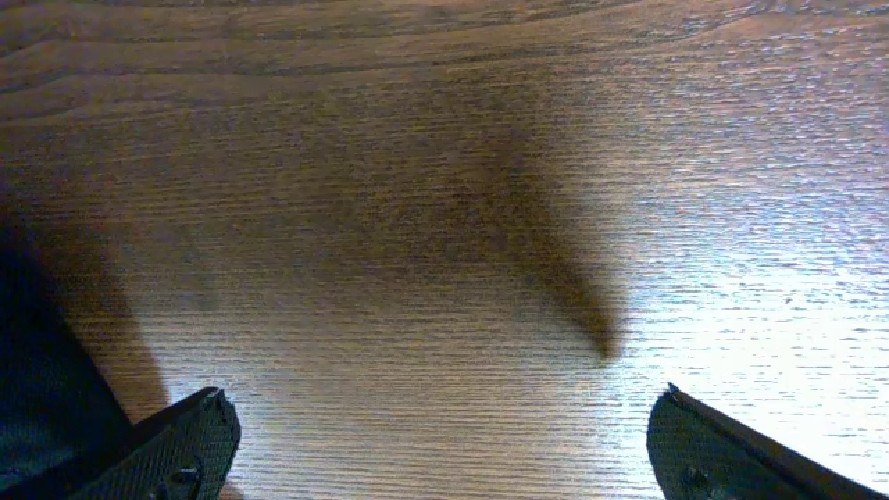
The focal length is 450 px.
Please report the left/right offset of the black fabric seen at [63, 417] from the gripper. Measure in centimeters. Round it. Answer in JSON. Use signs: + is right.
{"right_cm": -11}
How far must the jaws travel forward to reach the level of the black fabric seen at [63, 417]? Measure in centimeters. Round it. Answer in JSON.
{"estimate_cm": 3}
Looking at this wrist-camera photo, should the end effector go up or down to be pointed right at the black fabric seen at [63, 417]? Answer in JSON.
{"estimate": "down"}
